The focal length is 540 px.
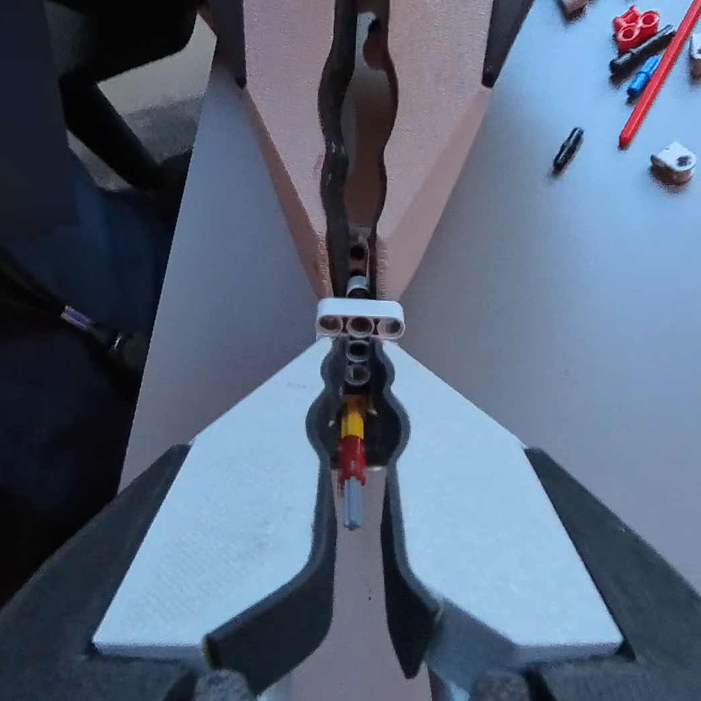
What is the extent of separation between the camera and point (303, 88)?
0.143 metres

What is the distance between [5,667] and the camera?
0.059 metres

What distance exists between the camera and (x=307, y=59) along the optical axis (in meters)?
0.142

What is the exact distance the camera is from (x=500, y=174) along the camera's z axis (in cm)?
23.5

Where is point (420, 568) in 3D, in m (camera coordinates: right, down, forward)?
(0.010, 0.030, 0.071)

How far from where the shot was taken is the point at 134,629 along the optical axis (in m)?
0.063

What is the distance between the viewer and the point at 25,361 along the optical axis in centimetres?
31.3

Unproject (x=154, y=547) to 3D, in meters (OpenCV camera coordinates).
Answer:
(-0.027, 0.028, 0.074)

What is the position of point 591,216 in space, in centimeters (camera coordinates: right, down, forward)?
(9.4, -5.1, 21.3)

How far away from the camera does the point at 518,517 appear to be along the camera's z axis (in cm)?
7.9

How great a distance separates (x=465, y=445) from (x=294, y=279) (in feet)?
0.609

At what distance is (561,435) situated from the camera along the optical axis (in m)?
0.194

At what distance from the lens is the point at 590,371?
0.645ft
